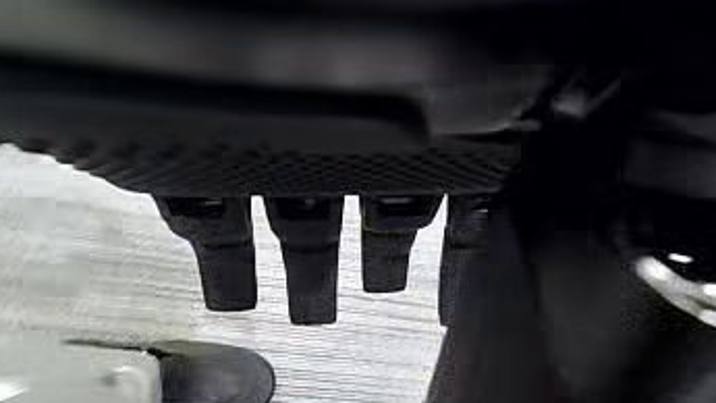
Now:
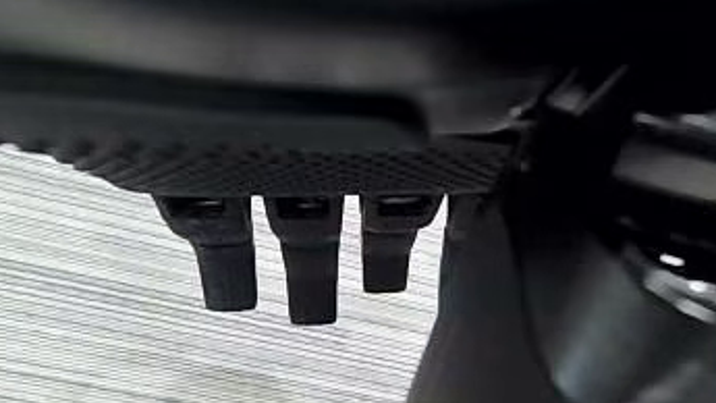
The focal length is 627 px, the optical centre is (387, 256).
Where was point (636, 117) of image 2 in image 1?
on the gripper
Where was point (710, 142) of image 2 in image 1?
on the gripper
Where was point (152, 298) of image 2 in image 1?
hidden
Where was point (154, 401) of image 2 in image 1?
hidden
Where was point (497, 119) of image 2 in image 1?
on the gripper
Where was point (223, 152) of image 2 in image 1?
on the gripper
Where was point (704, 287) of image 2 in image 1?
on the gripper
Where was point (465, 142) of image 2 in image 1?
on the gripper
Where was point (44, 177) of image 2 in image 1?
out of view
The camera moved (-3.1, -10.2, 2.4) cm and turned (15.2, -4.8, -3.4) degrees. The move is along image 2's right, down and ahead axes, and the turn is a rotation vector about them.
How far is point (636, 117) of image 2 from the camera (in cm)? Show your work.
In image 1: it moves with the camera, so can't triangulate
Depth ≈ 6.1 cm
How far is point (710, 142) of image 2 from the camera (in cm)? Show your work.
In image 1: it moves with the camera, so can't triangulate
Depth ≈ 6.1 cm
